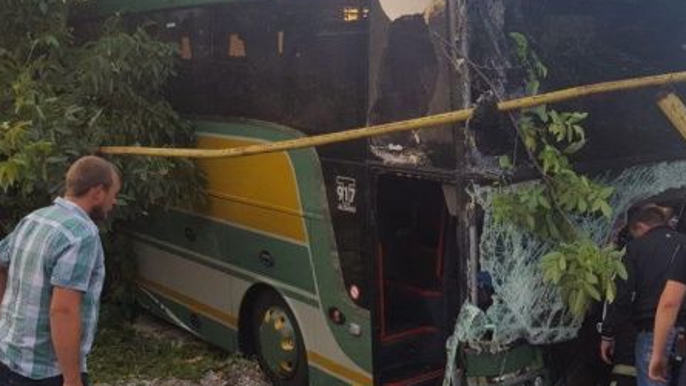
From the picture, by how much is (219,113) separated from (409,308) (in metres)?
2.25

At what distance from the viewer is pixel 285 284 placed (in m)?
6.36

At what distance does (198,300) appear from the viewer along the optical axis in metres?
7.61

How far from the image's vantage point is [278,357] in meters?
6.64

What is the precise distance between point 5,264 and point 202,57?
3.62m

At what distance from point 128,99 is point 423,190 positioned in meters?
2.63

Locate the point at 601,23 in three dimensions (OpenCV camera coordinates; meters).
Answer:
(1.62, -1.05, 5.23)

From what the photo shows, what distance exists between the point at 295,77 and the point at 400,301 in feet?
5.69

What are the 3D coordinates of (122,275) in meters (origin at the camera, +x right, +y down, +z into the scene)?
(-2.14, 0.79, 8.60)

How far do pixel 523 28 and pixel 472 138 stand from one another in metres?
0.76

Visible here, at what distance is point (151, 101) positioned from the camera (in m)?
7.49

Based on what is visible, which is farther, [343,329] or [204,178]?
[204,178]

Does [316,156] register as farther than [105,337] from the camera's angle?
No

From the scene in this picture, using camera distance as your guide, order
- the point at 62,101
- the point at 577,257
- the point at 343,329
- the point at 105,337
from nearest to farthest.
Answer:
1. the point at 577,257
2. the point at 343,329
3. the point at 62,101
4. the point at 105,337

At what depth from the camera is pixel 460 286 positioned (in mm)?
4975

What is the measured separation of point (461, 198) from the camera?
4.75 m

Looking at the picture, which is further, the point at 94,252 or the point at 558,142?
the point at 558,142

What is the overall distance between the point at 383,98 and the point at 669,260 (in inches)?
75.9

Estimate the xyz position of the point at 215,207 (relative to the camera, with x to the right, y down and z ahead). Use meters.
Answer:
(-1.04, 0.11, 7.13)

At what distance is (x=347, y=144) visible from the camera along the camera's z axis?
217 inches

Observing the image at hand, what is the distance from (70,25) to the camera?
842 cm

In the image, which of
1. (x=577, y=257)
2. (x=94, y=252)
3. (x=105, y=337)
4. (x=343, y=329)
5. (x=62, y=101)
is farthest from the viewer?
(x=105, y=337)

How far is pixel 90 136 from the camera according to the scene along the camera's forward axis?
6851 millimetres
